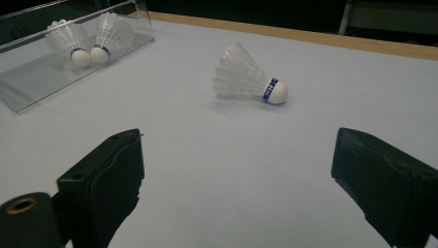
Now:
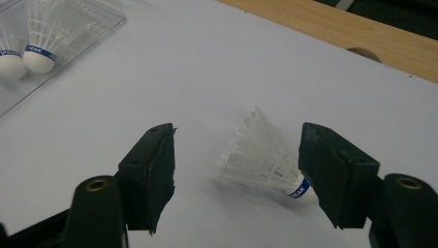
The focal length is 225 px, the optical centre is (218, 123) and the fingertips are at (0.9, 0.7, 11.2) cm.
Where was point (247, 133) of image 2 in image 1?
[228, 56]
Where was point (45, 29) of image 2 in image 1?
[107, 35]
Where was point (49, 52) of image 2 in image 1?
[107, 49]
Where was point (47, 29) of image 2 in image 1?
[108, 36]
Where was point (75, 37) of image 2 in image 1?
[121, 46]
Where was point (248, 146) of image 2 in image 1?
[228, 63]
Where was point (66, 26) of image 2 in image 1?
[118, 37]
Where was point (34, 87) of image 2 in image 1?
[92, 70]
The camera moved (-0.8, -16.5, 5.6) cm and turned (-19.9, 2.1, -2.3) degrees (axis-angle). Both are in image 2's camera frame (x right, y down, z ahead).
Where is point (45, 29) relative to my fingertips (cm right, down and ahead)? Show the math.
In image 1: (107, 35)
Lens distortion: small
Without the rotation = (107, 35) rotated by (19.9, -2.1, 2.3) degrees = (74, -85)
Shift in y = -85 - 29 = -114 px
Pixels from centre = -85 - 123 = -208 px
Depth = (focal length * move down - pixels from centre * move ahead) / shift = (225 * (-16.5) - (-208) * 5.6) / (-114) = (-3712.5 - (-1164.8)) / (-114) = -2547.7 / (-114) = 22.3 cm
Right of the camera ~ -17.3 cm
Down from the camera ~ -9.5 cm
From the fingertips = (right, down, depth) - fingertips = (-17.3, -9.5, 22.3) - (0.9, 0.7, 11.2) = (-18.2, -10.2, 11.1) cm
Is that point where the fingertips would close? no
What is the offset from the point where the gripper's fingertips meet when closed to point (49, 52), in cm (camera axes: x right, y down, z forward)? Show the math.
In image 1: (107, 49)
Lens distortion: small
Without the rotation = (107, 49) rotated by (19.9, -2.1, 2.3) degrees = (77, -63)
Shift in y = -63 - 52 = -115 px
Pixels from centre = -63 - 123 = -186 px
Depth = (focal length * move down - pixels from centre * move ahead) / shift = (225 * (-16.5) - (-186) * 5.6) / (-115) = (-3712.5 - (-1041.6)) / (-115) = -2670.9 / (-115) = 23.2 cm
Right of the camera ~ -17.7 cm
Down from the camera ~ -7.5 cm
From the fingertips = (right, down, depth) - fingertips = (-17.7, -7.5, 23.2) - (0.9, 0.7, 11.2) = (-18.6, -8.2, 12.0) cm
Is that point where the fingertips would close? no
